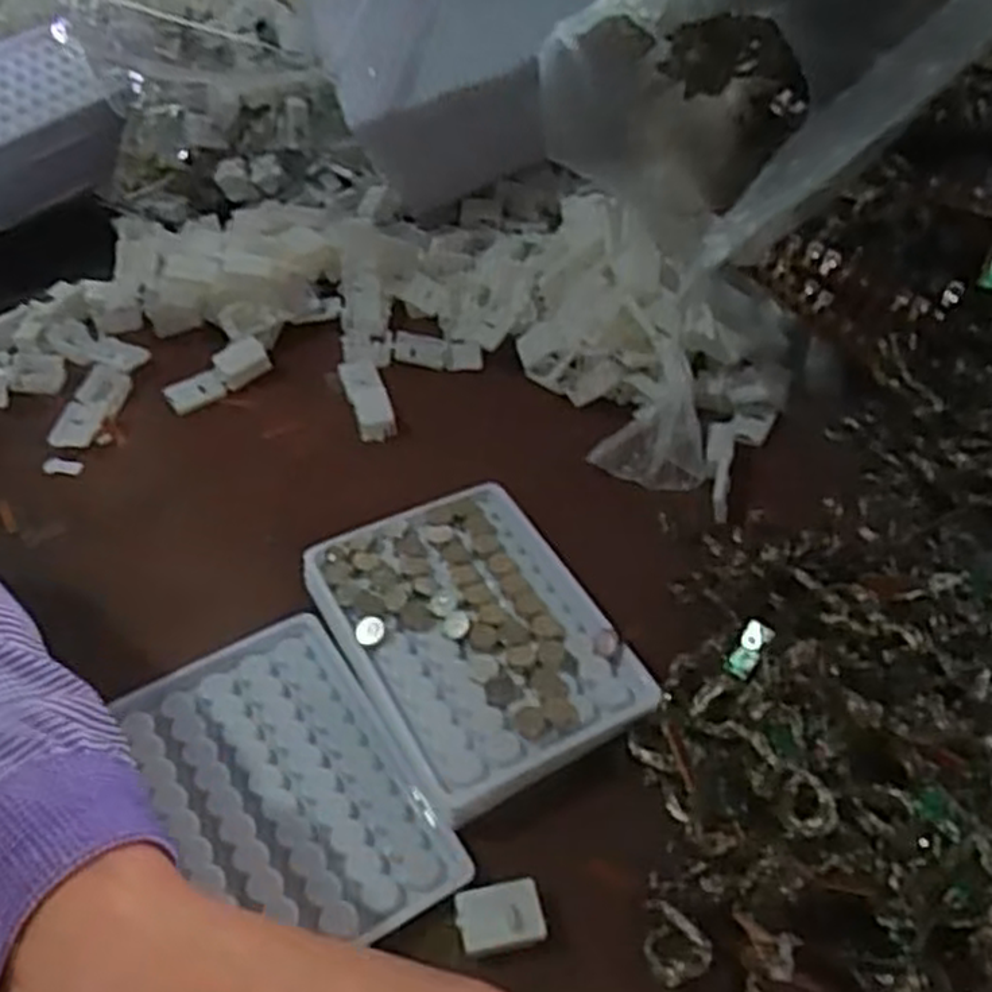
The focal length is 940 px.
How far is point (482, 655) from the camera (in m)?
0.370
